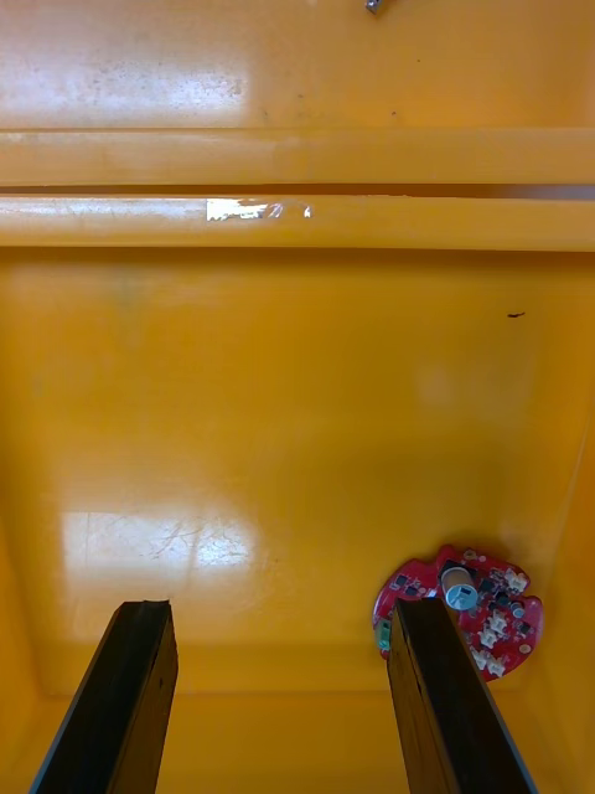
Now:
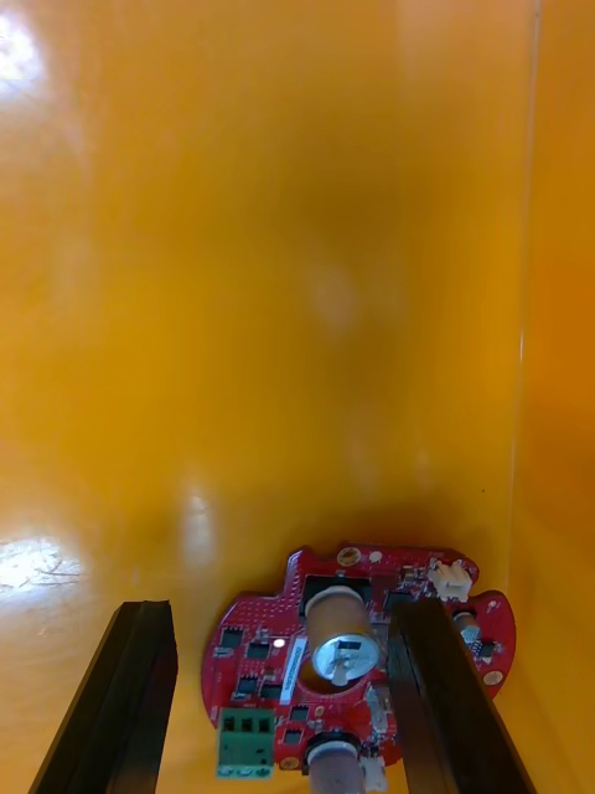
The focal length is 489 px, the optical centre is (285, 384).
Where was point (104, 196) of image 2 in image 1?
[425, 387]
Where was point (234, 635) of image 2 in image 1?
[403, 579]
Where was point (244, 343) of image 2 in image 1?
[454, 448]
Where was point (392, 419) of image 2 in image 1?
[505, 496]
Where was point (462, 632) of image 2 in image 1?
[514, 612]
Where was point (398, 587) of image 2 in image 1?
[489, 577]
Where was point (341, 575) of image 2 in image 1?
[464, 563]
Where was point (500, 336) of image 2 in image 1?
[565, 471]
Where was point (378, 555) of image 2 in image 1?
[484, 558]
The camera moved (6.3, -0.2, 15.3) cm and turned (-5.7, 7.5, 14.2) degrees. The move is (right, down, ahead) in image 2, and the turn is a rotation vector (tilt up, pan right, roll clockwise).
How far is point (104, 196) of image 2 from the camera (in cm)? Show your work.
In image 1: (425, 387)
Lens distortion: small
Without the rotation = (425, 387) rotated by (5.7, -7.5, -14.2) degrees = (350, 313)
Disparity in x = 350 - 104 = 246 px
Pixels from centre = 350 - 285 = 65 px
Depth = (focal length * move right - pixels from centre * move ahead) / disparity = (489 * 6.3 - 65 * 15.3) / 246 = (3080.7 - 994.5) / 246 = 2086.2 / 246 = 8.5 cm
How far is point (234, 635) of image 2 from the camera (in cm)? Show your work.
In image 1: (403, 579)
Lens distortion: small
Without the rotation = (403, 579) rotated by (5.7, -7.5, -14.2) degrees = (371, 496)
Disparity in y = 496 - 635 = -139 px
Pixels from centre = 496 - 384 = 112 px
Depth = (focal length * move down - pixels from centre * move ahead) / disparity = (489 * (-0.2) - 112 * 15.3) / (-139) = (-97.8 - 1713.6) / (-139) = -1811.4 / (-139) = 13.0 cm
